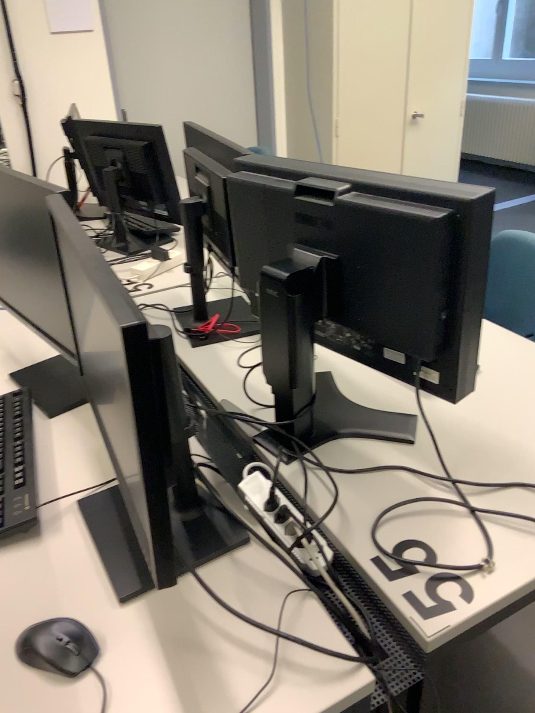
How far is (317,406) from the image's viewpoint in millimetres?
1242

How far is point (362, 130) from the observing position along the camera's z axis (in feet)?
11.1

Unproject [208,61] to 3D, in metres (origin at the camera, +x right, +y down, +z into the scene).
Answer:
(-0.34, -1.70, 3.49)

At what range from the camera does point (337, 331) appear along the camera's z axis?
1.12m

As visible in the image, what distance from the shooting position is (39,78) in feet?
9.63

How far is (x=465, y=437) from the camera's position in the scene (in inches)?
46.8

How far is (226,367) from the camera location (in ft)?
4.85

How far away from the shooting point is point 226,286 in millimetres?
1945

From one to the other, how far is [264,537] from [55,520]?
374 mm

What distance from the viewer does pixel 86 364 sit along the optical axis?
3.28 ft

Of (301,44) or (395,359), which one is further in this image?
(301,44)

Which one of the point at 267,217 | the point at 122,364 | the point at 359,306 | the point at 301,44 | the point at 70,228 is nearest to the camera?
the point at 122,364

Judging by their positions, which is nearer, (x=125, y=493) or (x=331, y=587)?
(x=125, y=493)

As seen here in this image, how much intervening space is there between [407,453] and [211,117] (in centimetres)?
306

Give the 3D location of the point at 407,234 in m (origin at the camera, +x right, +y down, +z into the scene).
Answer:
(0.21, -0.17, 0.89)

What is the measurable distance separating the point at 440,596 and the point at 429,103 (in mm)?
3338

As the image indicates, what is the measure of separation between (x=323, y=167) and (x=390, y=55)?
258cm

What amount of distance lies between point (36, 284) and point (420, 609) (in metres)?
1.05

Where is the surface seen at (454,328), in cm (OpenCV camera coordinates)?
(30, -3, 96)

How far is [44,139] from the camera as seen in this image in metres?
3.06

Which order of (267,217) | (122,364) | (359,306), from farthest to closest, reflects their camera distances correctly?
(267,217), (359,306), (122,364)

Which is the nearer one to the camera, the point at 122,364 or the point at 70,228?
the point at 122,364

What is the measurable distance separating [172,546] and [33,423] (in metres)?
0.62
